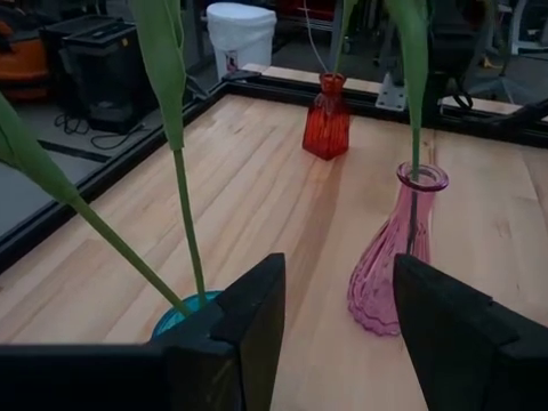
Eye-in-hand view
Prompt: Depth of the point at [198, 140] from the viewer? Reply in plain English.
Response: The camera is separated from the point at [198, 140] by 57.8 centimetres.

Prompt: What's the camera's distance to the point at [432, 233]? Reply in plain English.
Response: In camera coordinates, the point at [432, 233] has a depth of 40.9 centimetres.

Prompt: Tell me the distance from the viewpoint to the point at [264, 31]. Reply in plain English.
Response: The point at [264, 31] lies at roughly 235.8 centimetres from the camera.

Prompt: Depth check: which is nearer the camera, the point at [524, 46] or the point at [305, 241]? Reply in plain English.
Response: Of the point at [524, 46] and the point at [305, 241], the shallower in depth is the point at [305, 241].

Prompt: How much distance separates the camera from the point at [441, 367]? Reply in plain English.
Response: The point at [441, 367] has a depth from the camera of 7.3 centimetres.

